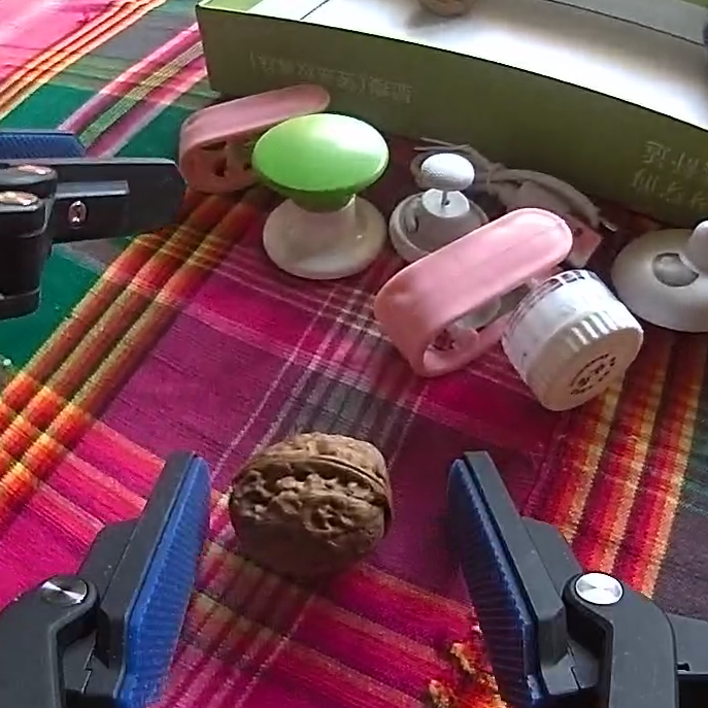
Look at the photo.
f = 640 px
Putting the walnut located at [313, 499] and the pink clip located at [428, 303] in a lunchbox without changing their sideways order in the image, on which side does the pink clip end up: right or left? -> Right
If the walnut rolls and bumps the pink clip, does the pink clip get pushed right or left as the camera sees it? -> Right
